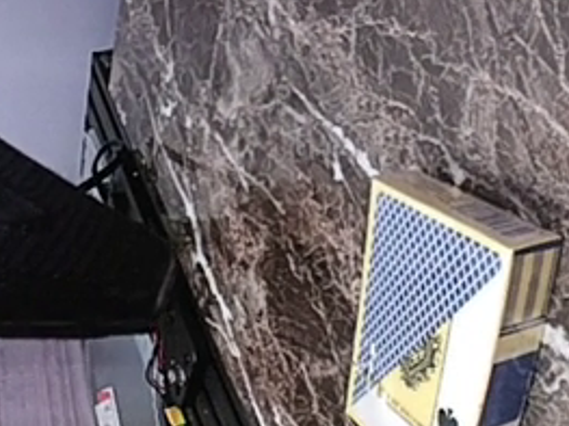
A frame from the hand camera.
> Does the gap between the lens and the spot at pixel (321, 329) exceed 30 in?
No.
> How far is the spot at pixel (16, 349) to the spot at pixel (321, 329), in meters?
~0.246 m
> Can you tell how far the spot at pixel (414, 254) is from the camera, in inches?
Maybe 8.7 in.
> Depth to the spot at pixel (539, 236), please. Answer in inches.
Estimated at 7.5 in.
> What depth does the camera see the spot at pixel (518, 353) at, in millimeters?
Approximately 199 mm.
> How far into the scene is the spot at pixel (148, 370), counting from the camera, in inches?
About 22.0 in from the camera.
